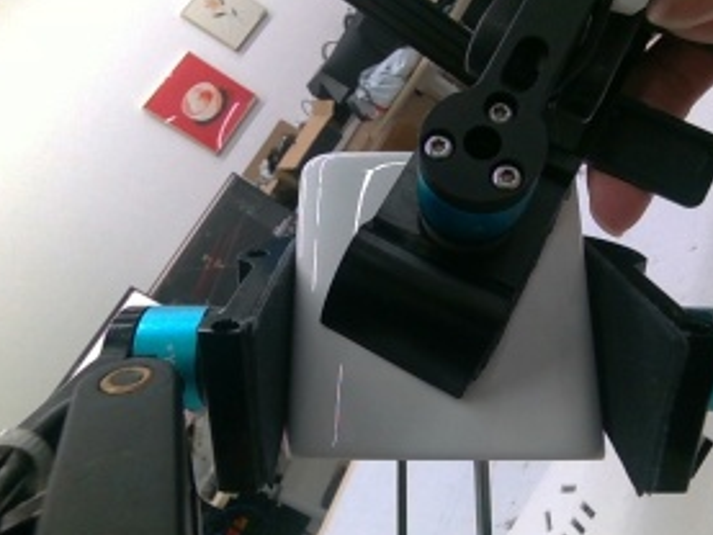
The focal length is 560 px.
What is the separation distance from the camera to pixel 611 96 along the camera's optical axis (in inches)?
4.98

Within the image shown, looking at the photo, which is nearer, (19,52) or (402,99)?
(402,99)

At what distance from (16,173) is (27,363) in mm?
980

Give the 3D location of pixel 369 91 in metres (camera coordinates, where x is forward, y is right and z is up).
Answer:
(2.917, 0.072, 0.916)

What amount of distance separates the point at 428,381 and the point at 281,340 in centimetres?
2.4

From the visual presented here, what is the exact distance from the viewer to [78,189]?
301.3 cm

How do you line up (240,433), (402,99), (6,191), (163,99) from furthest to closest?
(163,99), (6,191), (402,99), (240,433)

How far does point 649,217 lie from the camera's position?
30.2cm

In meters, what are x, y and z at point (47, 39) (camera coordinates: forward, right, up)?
(3.153, -1.685, 1.247)

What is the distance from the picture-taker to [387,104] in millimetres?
2854

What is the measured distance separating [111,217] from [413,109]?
1.689 metres

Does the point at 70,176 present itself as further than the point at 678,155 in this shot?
Yes

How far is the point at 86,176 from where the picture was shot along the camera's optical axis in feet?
9.966

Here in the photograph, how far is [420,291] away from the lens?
0.268 ft

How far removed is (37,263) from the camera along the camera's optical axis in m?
2.892

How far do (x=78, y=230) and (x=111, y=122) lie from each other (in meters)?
0.631

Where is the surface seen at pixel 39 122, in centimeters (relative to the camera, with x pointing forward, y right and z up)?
(304.4, -166.8, 76.9)

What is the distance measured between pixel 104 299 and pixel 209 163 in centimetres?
93.1

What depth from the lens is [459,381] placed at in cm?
8.6

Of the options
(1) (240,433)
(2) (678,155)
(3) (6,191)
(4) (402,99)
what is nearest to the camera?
(1) (240,433)

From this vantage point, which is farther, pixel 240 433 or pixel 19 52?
pixel 19 52

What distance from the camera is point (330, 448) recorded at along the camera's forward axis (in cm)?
8.6

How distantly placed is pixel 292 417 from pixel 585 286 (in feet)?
0.172
